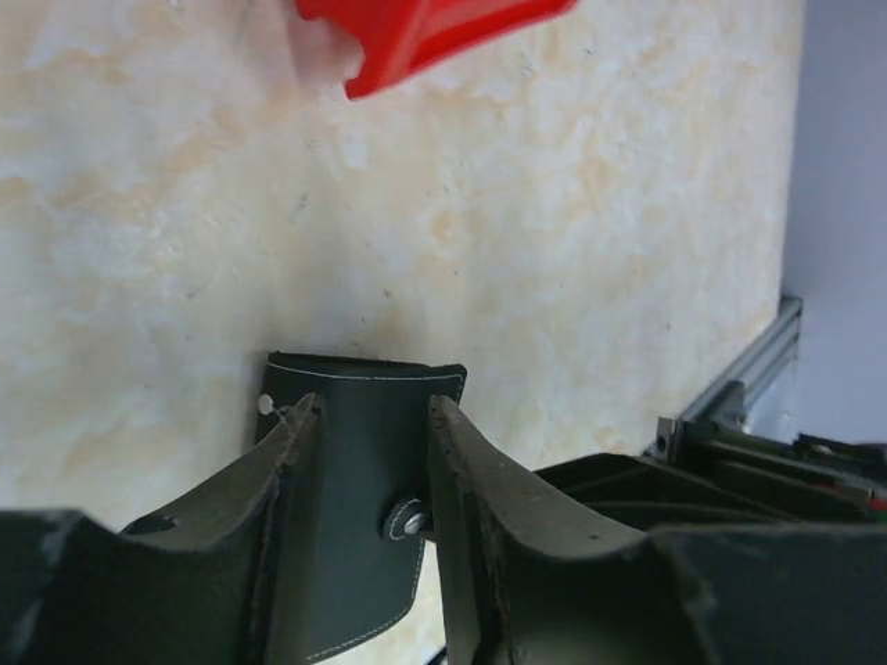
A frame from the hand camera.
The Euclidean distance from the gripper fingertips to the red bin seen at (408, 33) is 9.8 cm.
